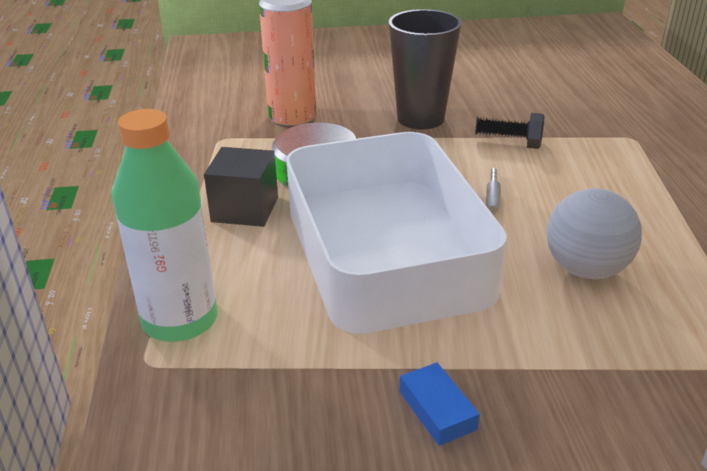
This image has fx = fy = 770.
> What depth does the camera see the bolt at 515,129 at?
0.783 metres
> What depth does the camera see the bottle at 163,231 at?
0.504 metres
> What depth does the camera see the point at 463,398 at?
0.493 metres
